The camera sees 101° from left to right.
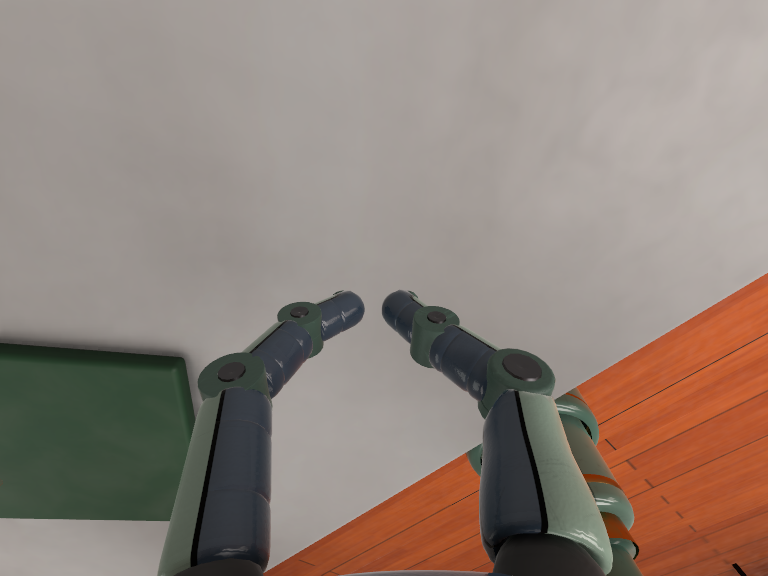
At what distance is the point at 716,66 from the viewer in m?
0.16

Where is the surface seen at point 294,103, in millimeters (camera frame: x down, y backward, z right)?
(-93, -159, -45)

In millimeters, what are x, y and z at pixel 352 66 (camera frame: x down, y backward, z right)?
(-108, -153, -15)

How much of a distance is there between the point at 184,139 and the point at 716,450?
2.60 metres

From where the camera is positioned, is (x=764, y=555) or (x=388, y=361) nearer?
(x=388, y=361)

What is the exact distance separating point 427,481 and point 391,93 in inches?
74.55

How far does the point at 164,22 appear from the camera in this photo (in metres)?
0.14

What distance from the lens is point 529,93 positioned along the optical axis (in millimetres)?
163

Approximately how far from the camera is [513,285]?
21.7 centimetres

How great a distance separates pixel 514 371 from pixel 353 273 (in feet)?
0.51

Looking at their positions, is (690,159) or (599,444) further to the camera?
(599,444)

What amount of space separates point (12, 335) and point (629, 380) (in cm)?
182.0

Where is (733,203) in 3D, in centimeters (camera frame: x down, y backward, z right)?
(-5.3, -19.8, 22.0)

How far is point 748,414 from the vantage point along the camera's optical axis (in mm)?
1553

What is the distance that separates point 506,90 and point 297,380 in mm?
234

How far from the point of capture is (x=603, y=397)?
1.43 metres

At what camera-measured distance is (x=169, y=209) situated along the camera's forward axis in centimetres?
18.0

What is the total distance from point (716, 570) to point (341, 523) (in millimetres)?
3899

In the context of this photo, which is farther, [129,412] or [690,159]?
[129,412]

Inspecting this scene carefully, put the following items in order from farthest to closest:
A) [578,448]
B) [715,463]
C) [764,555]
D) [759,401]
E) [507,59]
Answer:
[764,555]
[715,463]
[759,401]
[578,448]
[507,59]

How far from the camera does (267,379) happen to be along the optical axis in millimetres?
62

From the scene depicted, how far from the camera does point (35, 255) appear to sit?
188 millimetres

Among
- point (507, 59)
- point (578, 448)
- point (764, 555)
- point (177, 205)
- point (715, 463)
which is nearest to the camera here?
point (507, 59)
